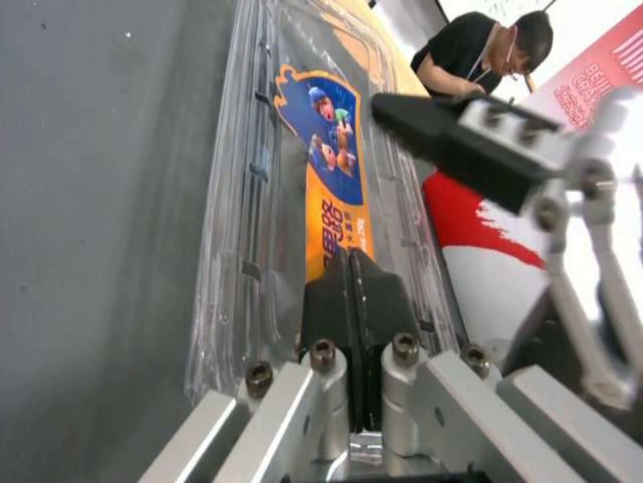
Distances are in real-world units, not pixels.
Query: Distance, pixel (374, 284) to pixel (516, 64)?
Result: The real-world distance between pixel (374, 284) and pixel (516, 64) is approximately 181.1cm.
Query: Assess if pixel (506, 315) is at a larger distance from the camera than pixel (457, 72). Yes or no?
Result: No
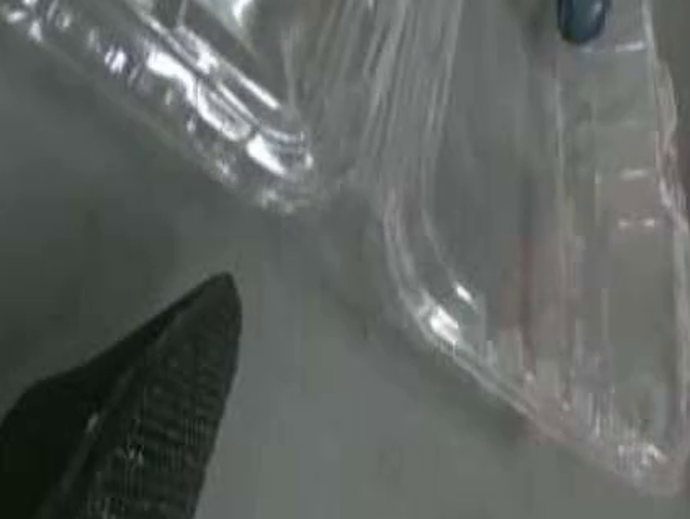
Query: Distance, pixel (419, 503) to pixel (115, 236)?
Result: The real-world distance between pixel (419, 503) and pixel (115, 236) is approximately 7.5cm.
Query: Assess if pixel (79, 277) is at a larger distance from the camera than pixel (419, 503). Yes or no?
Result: No
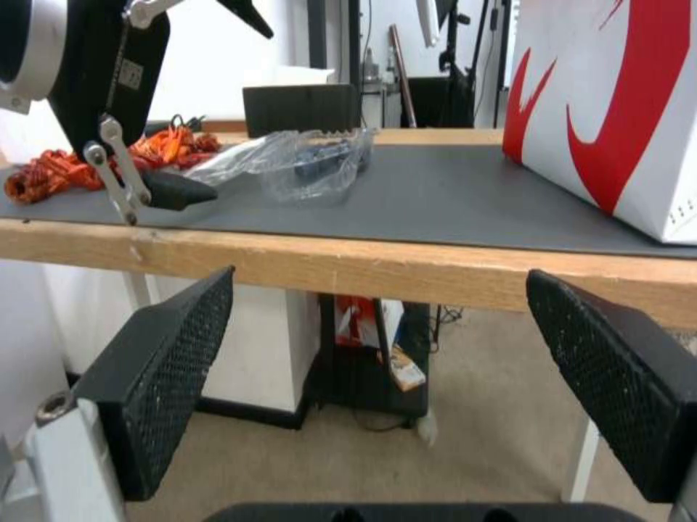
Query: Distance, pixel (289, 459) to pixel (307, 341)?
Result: The real-world distance between pixel (289, 459) and pixel (307, 341) is approximately 30.5cm.
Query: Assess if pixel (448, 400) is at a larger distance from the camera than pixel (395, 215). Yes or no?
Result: Yes
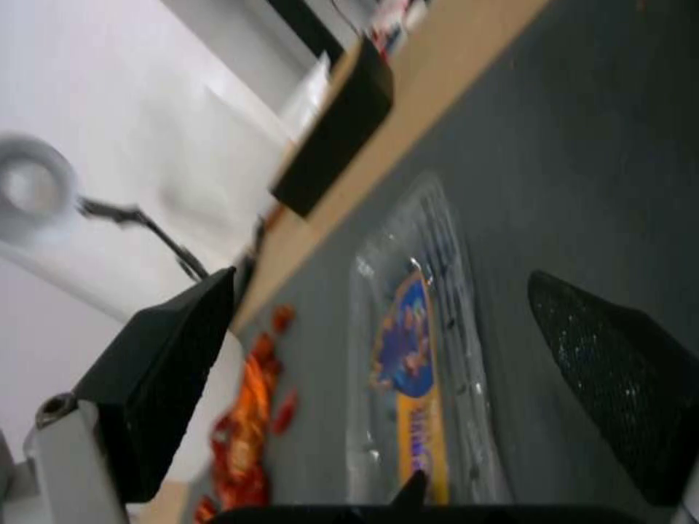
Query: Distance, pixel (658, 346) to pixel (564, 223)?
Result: The real-world distance between pixel (658, 346) and pixel (564, 223) is approximately 16.1cm.
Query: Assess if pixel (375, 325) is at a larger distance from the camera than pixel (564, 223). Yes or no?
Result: Yes
